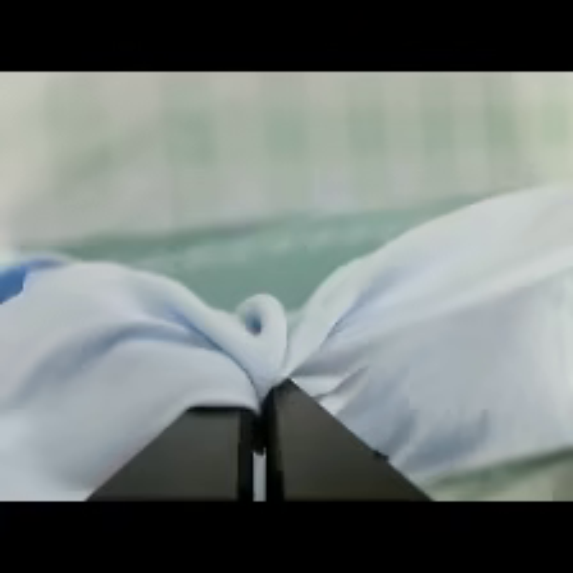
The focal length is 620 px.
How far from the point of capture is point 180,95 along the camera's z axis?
43.4 centimetres

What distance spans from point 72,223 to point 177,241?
0.072 m

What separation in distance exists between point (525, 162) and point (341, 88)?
221 millimetres

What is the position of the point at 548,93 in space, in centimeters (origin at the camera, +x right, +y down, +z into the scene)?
(28.0, -20.2, 61.0)

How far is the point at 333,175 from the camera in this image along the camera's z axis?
0.495 meters

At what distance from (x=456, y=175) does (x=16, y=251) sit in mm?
381

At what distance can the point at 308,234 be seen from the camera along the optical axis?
484mm

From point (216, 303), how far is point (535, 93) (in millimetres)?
395

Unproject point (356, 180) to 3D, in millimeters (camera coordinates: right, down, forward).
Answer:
(74, -96, 506)

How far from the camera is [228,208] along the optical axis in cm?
45.2

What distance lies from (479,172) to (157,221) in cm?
31.6

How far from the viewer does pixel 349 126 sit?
1.645 feet

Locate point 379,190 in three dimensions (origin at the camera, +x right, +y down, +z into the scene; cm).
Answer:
(9.5, -8.9, 51.7)

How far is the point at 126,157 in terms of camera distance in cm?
41.6

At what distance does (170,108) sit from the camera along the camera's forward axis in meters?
0.431

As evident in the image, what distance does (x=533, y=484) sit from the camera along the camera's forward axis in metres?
0.604

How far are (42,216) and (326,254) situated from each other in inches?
8.51

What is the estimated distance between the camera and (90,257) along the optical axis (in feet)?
1.327
